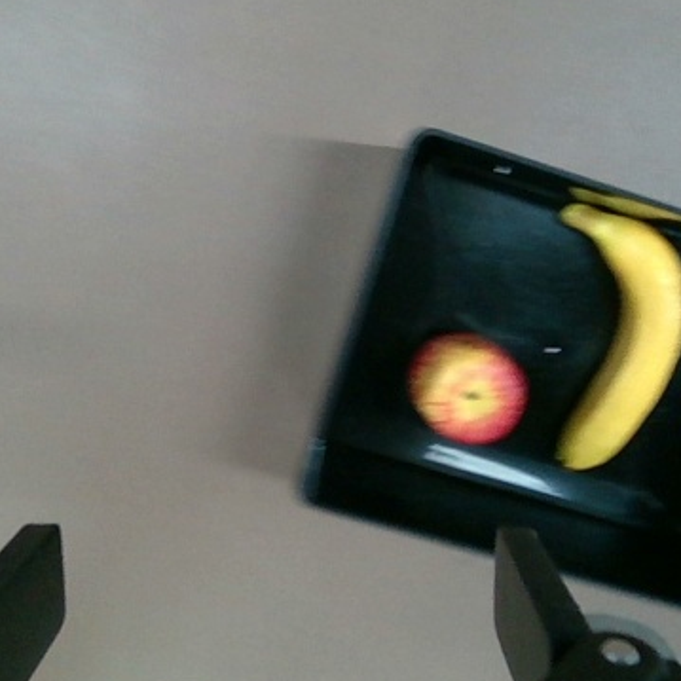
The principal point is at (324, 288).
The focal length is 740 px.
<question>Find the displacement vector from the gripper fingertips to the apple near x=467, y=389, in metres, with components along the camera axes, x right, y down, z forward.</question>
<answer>[0.103, 0.003, 0.314]</answer>
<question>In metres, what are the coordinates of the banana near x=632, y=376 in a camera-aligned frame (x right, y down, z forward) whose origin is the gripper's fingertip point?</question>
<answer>[0.223, -0.002, 0.342]</answer>
